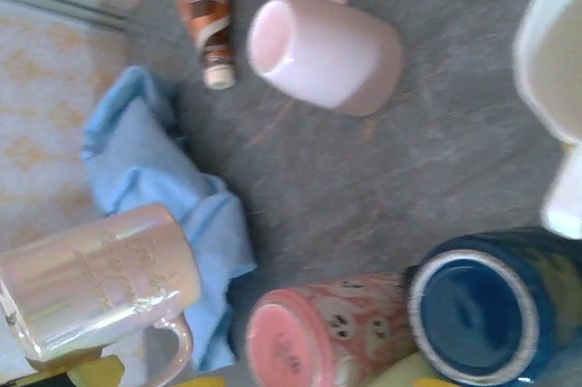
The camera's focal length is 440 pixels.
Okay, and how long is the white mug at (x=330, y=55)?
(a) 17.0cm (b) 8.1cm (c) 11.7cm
c

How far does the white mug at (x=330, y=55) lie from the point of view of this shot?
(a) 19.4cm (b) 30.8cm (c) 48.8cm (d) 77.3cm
b

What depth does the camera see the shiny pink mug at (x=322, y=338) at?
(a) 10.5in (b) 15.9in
a

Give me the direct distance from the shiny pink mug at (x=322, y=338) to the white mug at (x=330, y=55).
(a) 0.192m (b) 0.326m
a

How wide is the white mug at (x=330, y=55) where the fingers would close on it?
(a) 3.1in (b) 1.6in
a

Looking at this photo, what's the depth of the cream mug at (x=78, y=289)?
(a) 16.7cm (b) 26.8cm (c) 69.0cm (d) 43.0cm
b

